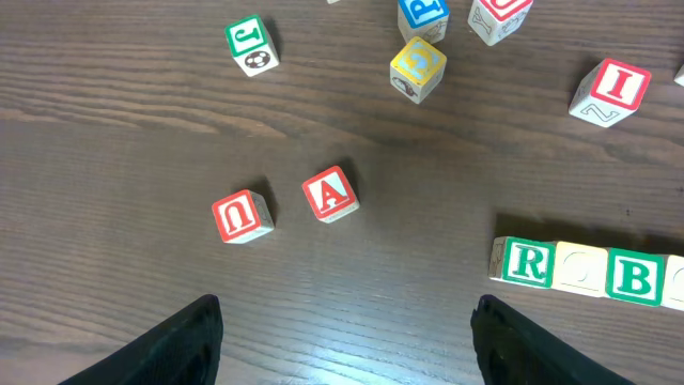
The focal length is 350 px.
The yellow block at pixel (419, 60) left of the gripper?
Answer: No
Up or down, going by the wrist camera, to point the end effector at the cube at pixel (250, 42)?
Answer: Up
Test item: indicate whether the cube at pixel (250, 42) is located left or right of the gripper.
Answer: Left
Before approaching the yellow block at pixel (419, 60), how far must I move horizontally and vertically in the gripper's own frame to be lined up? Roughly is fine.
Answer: Right 54 mm / up 48 mm
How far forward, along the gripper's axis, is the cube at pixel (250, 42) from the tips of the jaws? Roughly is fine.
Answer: 225 mm
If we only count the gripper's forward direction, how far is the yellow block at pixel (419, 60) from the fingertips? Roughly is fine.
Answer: 195 mm
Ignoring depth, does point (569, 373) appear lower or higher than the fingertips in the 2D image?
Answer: Lower
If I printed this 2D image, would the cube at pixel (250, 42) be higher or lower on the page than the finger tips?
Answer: Higher
